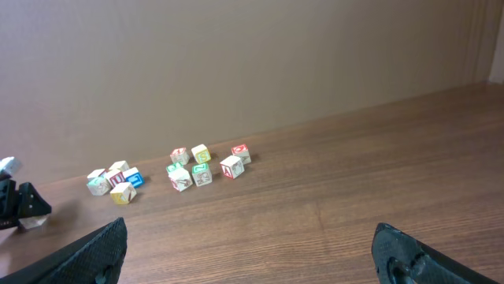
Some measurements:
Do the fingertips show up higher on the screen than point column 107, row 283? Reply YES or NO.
YES.
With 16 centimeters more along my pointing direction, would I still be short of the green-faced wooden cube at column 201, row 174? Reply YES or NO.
YES
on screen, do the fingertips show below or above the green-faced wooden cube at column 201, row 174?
The fingertips appear below the green-faced wooden cube at column 201, row 174 in the camera image.
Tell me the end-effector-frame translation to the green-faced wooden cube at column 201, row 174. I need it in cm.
You'd move 9.1 centimeters left, 18.2 centimeters down and 33.3 centimeters forward.
